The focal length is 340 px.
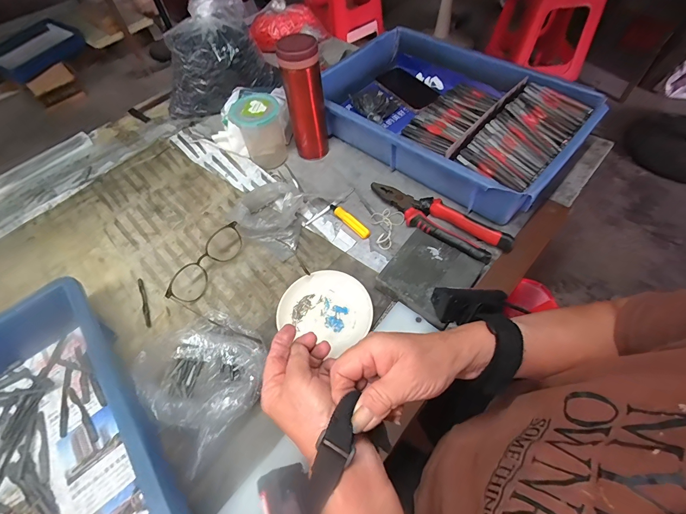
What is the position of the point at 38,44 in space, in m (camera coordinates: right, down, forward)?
(-1.657, -1.156, 1.860)

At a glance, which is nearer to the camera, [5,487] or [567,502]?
[567,502]

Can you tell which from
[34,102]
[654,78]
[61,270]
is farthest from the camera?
[34,102]

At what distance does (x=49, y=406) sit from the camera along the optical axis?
15.86 inches

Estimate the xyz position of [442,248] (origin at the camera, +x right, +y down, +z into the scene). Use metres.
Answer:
(0.135, -0.011, 0.463)

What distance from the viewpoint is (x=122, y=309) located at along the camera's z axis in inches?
18.57

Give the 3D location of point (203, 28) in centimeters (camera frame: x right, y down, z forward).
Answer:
(-26.1, -43.0, 64.2)

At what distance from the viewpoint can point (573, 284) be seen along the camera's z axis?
1124 millimetres

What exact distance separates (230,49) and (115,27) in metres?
1.99

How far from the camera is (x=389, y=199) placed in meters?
0.54

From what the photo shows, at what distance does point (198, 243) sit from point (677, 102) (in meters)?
2.34

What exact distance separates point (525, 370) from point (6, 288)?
69.4 centimetres

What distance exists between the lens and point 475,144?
51.8 centimetres

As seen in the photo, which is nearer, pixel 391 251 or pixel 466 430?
pixel 466 430

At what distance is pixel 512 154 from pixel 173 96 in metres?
0.65

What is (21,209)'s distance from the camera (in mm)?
585

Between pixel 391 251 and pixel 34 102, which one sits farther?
pixel 34 102

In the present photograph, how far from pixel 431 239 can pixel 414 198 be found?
96mm

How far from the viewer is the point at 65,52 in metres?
1.89

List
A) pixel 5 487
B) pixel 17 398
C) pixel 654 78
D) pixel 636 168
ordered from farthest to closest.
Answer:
pixel 654 78, pixel 636 168, pixel 17 398, pixel 5 487

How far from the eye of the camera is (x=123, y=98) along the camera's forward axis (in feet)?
6.86

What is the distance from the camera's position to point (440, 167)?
49.3 centimetres

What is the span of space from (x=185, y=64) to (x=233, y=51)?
9.2 centimetres
